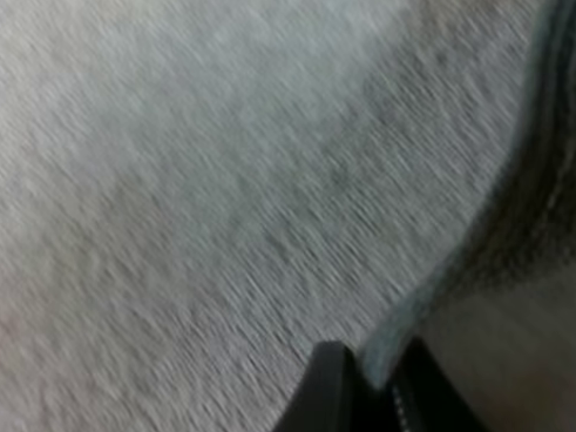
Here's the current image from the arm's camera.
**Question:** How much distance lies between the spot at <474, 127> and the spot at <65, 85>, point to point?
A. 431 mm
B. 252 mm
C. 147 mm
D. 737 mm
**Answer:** C.

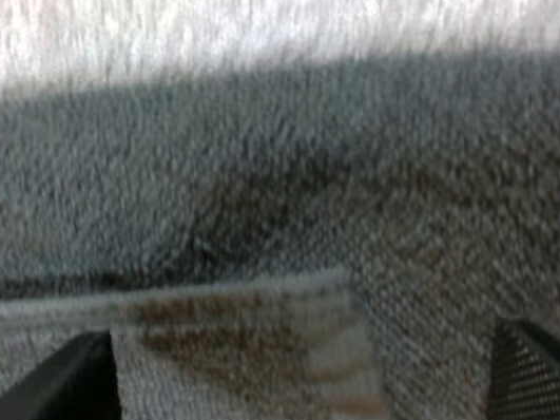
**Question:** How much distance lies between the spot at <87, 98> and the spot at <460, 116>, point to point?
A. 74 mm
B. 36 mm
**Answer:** A.

